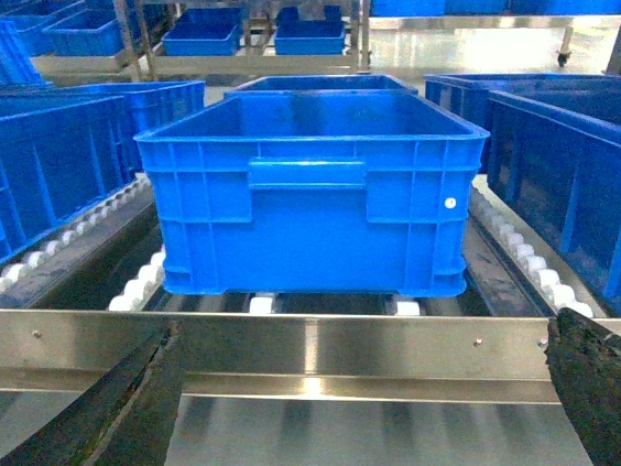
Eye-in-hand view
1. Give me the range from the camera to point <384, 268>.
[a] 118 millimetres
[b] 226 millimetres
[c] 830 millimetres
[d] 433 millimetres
[d] 433 millimetres
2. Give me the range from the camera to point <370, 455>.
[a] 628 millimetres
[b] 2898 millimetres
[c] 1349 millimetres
[a] 628 millimetres
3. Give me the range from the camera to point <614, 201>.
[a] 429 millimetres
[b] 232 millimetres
[a] 429 millimetres
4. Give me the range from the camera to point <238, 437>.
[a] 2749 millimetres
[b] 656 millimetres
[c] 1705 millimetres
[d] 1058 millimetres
[b] 656 millimetres
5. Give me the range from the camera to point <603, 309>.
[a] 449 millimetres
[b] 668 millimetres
[a] 449 millimetres
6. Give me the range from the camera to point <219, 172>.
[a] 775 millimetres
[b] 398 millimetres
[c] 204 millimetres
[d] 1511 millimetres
[b] 398 millimetres
